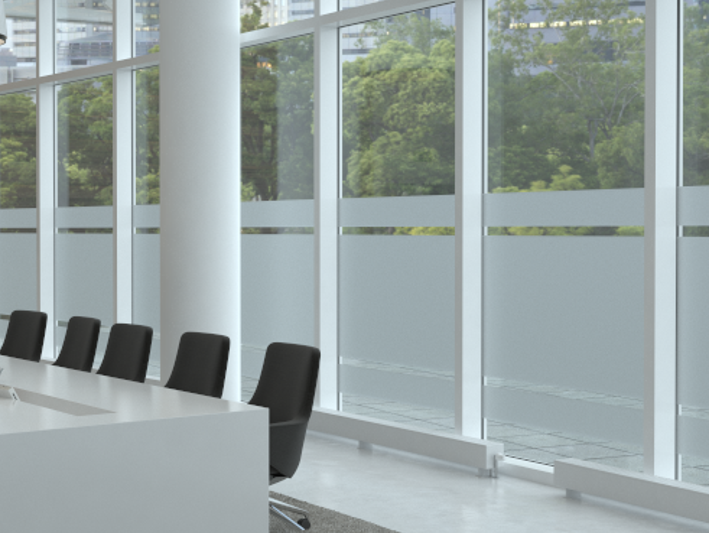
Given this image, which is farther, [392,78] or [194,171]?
[194,171]

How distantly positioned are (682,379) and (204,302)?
4040 mm

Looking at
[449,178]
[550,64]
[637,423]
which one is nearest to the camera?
[637,423]

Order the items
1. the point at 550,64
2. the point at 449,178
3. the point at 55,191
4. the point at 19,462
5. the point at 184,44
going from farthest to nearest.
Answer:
1. the point at 55,191
2. the point at 184,44
3. the point at 449,178
4. the point at 550,64
5. the point at 19,462

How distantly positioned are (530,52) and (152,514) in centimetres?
422

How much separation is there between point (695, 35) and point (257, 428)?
11.1ft

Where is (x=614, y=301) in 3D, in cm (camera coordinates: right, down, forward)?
(152, 20, 782)

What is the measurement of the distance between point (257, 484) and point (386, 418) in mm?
3729

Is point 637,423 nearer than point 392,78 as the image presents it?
Yes

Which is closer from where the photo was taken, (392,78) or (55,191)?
(392,78)

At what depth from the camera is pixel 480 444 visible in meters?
8.22

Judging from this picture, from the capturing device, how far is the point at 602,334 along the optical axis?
25.9 feet

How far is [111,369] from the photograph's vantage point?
791 cm

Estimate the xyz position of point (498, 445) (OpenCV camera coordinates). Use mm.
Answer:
(898, 1127, 8250)

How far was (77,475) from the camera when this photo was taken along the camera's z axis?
5284mm

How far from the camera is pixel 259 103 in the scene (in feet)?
35.3

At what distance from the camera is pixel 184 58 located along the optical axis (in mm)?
10066

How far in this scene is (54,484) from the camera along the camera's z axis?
17.1 feet

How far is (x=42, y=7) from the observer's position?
13.4 m

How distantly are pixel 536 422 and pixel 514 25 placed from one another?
8.38 ft

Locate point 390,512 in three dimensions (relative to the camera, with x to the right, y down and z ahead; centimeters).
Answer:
(19, 136, 718)

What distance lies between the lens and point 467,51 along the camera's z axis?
28.2 ft

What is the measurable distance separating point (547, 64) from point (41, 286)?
23.4 ft
